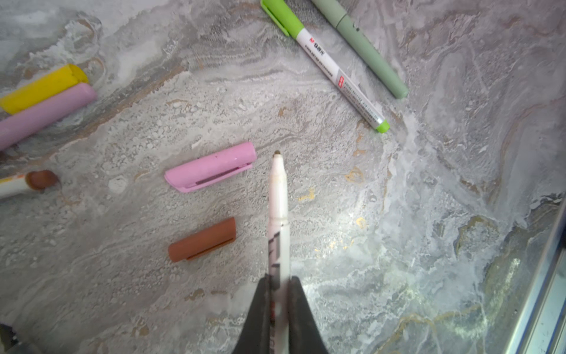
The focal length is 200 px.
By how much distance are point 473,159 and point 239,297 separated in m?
0.233

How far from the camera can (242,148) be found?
5.28 inches

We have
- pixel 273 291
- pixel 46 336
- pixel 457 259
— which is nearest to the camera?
pixel 273 291

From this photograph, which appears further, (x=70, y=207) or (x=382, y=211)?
(x=382, y=211)

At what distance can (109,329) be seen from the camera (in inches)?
4.61

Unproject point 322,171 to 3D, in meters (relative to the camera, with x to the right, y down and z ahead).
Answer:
(0.032, -0.001, 0.155)

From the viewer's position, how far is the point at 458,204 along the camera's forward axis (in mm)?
177

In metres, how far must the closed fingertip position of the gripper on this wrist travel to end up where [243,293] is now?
0.053

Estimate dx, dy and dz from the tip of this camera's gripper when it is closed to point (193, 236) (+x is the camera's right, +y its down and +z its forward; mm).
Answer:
(-54, -14, 31)

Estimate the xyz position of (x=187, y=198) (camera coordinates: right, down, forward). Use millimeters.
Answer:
(-63, 16, 134)

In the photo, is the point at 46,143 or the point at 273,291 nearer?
the point at 273,291

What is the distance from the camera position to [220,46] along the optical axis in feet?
0.494

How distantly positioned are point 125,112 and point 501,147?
0.326 metres

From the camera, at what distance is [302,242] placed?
0.146 meters

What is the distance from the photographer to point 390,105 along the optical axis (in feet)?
0.575

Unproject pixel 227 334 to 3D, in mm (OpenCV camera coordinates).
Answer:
(-35, 98, 129)

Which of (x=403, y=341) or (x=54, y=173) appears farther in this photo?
(x=403, y=341)

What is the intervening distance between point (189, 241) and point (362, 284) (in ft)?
0.417

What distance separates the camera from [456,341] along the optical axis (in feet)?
0.527

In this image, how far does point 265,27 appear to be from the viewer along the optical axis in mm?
160

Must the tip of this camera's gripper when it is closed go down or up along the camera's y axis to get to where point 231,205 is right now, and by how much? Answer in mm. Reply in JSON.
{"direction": "up", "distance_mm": 30}

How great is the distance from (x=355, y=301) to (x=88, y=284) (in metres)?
0.174

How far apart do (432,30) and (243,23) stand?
184 millimetres

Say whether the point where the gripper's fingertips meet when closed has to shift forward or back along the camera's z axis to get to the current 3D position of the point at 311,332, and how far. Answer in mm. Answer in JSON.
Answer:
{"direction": "back", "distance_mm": 32}

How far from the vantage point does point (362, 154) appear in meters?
0.164

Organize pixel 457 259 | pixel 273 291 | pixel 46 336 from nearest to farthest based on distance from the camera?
pixel 273 291, pixel 46 336, pixel 457 259

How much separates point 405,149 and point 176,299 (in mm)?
203
